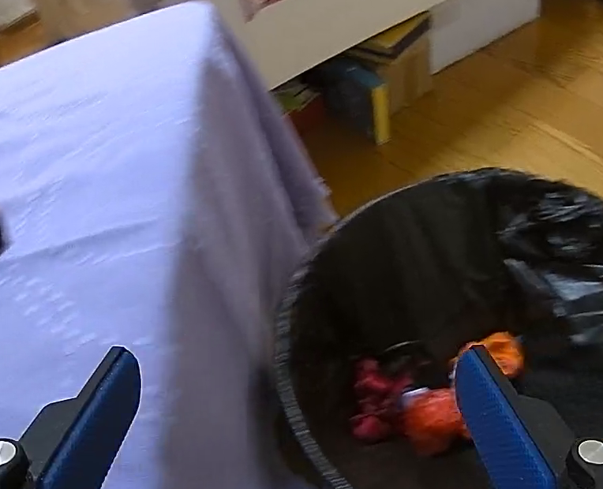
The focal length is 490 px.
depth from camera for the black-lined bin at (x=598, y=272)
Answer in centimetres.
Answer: Its depth is about 30.6 cm.
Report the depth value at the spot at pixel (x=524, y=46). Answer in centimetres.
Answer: It's about 130.4 cm away.
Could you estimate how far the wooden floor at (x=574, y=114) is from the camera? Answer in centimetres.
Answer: Depth: 107.7 cm.
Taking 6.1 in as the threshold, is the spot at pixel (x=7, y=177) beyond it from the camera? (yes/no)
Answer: yes
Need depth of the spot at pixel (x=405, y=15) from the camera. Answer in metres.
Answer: Its depth is about 1.004 m.
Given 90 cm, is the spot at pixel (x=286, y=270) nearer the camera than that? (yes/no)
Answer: yes
